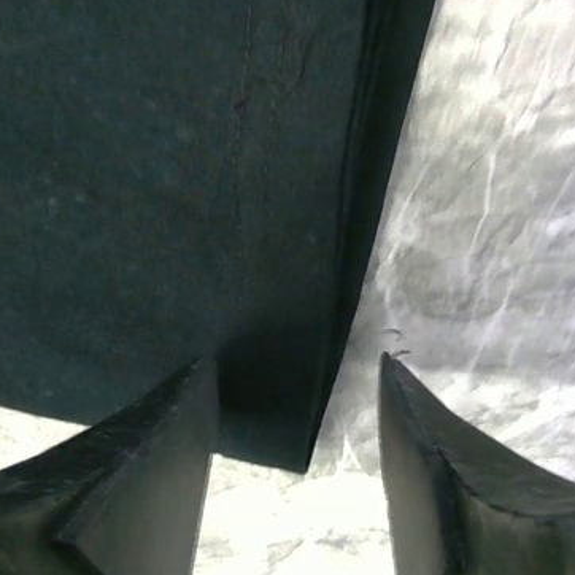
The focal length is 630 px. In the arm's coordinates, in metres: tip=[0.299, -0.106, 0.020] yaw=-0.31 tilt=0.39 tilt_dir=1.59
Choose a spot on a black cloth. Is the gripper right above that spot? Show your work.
Black cloth: at (94, 153)
Going straight down, the gripper lands at: (299, 358)
Error right in the image ≈ -0.044 m
Error up in the image ≈ 0.050 m
Image right, in the arm's axes = (cos(yaw), sin(yaw)) = (cos(-0.31), sin(-0.31)) = (0.952, -0.305)
Image up, in the arm's axes = (-sin(yaw), cos(yaw)) = (0.305, 0.952)
Move = error right · image right + error up · image up = -0.044 · (0.952, -0.305) + 0.050 · (0.305, 0.952) = (-0.027, 0.061) m
Target = tip + move = (0.299, -0.106) + (-0.027, 0.061) = (0.272, -0.045) m
Length of the move = √((-0.027)² + 0.061²) = 0.067 m
Lined up (within 0.02 m)? 0.067 ≥ 0.02, so no
